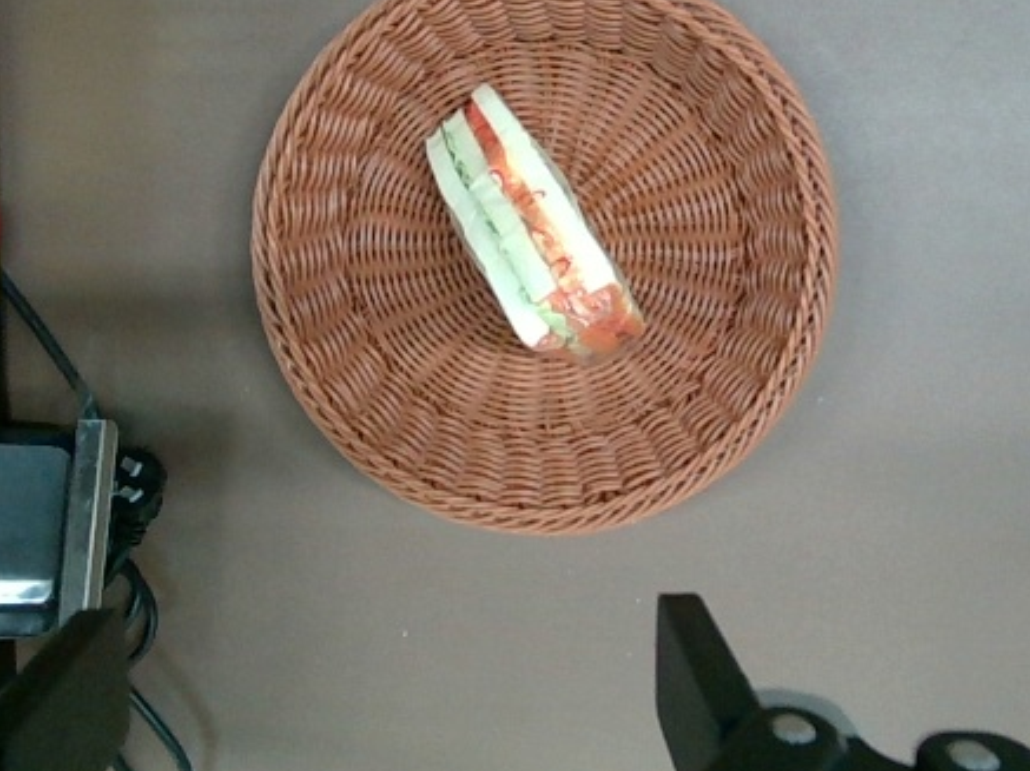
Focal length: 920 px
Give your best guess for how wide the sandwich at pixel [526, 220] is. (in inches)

2.1

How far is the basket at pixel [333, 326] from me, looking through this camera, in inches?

19.5

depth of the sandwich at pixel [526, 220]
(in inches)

16.3

